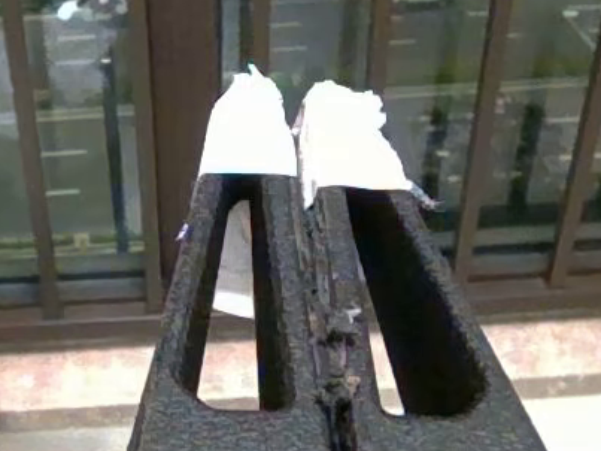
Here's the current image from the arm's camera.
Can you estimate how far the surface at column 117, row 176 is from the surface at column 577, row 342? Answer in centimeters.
Approx. 60.2 cm
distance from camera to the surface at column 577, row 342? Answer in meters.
Approx. 1.238 m
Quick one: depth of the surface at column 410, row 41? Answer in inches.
Approx. 40.5 in
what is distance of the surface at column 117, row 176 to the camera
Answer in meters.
Approx. 1.110 m
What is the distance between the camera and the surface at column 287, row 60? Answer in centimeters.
Approx. 102.7 cm
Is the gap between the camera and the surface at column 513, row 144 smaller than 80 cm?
No
